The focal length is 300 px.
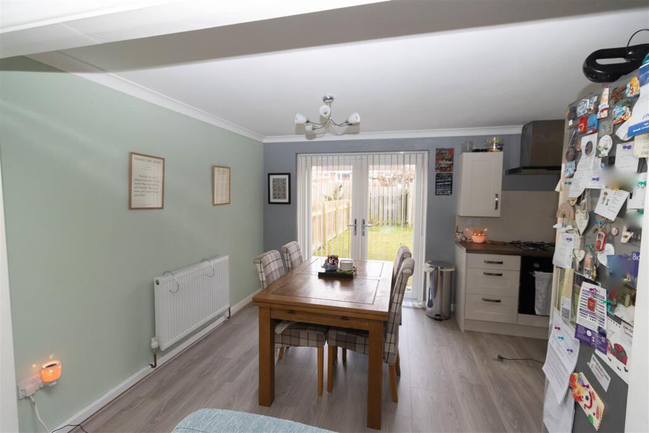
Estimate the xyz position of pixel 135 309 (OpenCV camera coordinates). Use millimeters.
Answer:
(-1513, 742, 2410)

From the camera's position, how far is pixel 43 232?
69.1 inches

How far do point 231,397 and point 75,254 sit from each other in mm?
1475

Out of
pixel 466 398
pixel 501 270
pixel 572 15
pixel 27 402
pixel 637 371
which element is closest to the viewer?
pixel 637 371

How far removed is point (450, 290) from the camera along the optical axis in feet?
12.4

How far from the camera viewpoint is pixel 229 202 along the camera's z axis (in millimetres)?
3639

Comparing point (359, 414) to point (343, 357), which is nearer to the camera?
point (359, 414)

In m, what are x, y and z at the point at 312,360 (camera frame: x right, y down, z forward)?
(-0.12, 1.35, 2.82)

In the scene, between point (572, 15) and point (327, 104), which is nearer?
point (572, 15)

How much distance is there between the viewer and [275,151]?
174 inches

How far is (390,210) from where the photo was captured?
4.17 metres

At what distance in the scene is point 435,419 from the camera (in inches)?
81.7

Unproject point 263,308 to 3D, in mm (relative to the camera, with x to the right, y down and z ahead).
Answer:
(-435, 660, 2158)

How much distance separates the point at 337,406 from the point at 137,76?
2782 millimetres

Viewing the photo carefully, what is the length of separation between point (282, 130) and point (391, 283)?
2.49 metres

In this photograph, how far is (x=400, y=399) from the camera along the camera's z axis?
2285 mm

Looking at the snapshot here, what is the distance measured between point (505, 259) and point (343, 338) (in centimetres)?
213

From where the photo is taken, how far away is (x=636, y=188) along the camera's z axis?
948 millimetres

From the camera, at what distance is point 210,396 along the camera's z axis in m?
2.28

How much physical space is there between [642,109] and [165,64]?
2339 mm

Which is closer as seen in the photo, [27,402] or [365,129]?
[27,402]

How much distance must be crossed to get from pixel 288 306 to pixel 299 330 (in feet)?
1.25

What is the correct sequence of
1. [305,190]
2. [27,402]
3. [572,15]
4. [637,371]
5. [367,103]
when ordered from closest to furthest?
[637,371] → [572,15] → [27,402] → [367,103] → [305,190]
